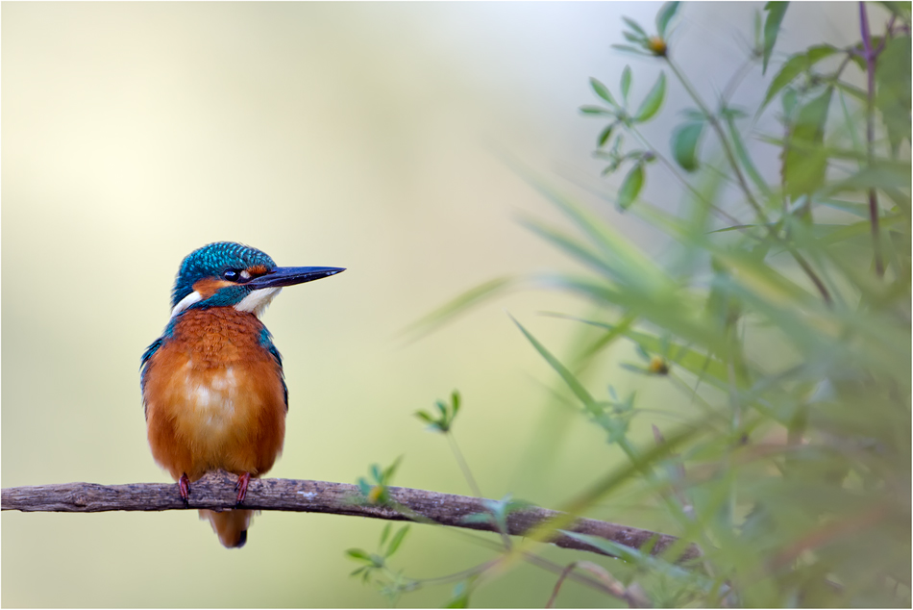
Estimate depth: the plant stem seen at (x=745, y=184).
42cm
